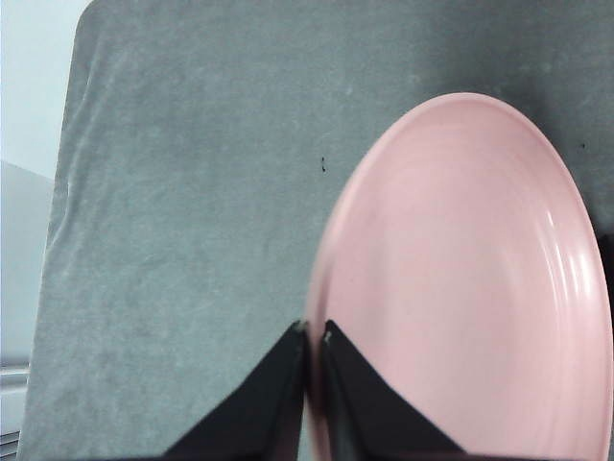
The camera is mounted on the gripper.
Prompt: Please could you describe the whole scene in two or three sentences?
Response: A smooth pink plate is tilted in front of the camera, with the dark, blurry fingertips of the gripper meeting at its rim. Behind it is a grey, cloth-like surface with a few small dark specks. Some pale areas can be seen beyond the edge of the grey surface on the left.

Prompt: Is pixel (319, 23) less than 0.7 metres out from the lens? Yes or no?
Response: yes

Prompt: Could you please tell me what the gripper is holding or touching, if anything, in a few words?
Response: The rim of a pink plate

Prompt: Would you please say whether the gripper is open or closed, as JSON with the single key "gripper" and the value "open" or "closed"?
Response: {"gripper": "closed"}

Prompt: delta depth pixel (95, 121) vs pixel (518, 60), in meters?
Response: 0.146 metres

Prompt: Is pixel (596, 215) set back farther from the camera than the round pink plastic plate at pixel (460, 288)? Yes or no?
Response: yes

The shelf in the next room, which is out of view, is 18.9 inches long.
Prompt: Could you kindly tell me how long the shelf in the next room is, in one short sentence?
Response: The shelf in the next room is 18.9 inches long.

